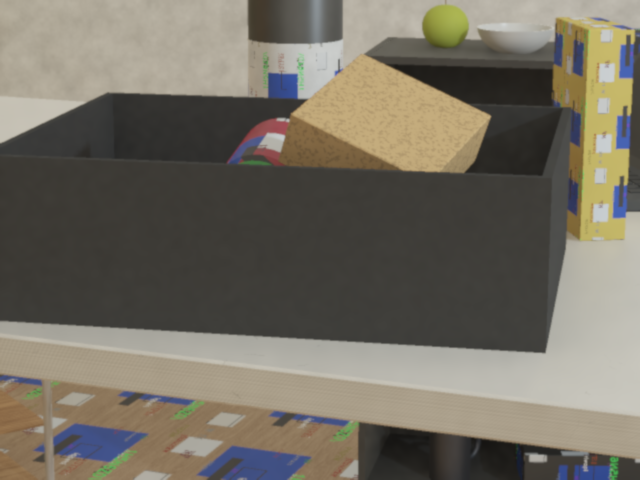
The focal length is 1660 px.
closer one? the box at (595, 121) / the spot at (252, 215)
Answer:
The spot at (252, 215) is the nearer one.
Tell me which of the spot at (1, 456) and the spot at (409, 81) is more distant from the lens.
Answer:
The spot at (1, 456) is the more distant one.
Guess how far the spot at (407, 157) is from the lens. I need it in m.
Answer:
Maybe 1.14 metres.
How far away from the viewer does the spot at (363, 473) sit? I need it in m.
Answer:
Approximately 2.72 metres.
Is the spot at (159, 181) less than 0.5 metres from the camera? Write 1 for yes and 0 for no.
Answer:
0
Find the distance between the spot at (410, 121) and the camera. I need it in m.
Answer:
Somewhere near 1.18 metres.
Could you work out the distance between the box at (595, 121) and the spot at (410, 121)? I need it in m.
Answer:
I'd say 0.28 metres.
